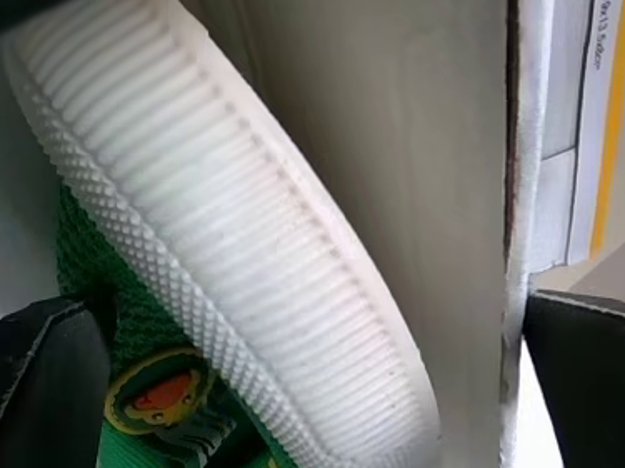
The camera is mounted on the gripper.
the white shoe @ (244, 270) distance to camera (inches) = 2.8
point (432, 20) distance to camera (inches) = 2.9
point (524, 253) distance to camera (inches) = 3.3
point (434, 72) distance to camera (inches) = 3.0
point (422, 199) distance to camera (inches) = 3.5
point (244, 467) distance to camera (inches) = 5.4
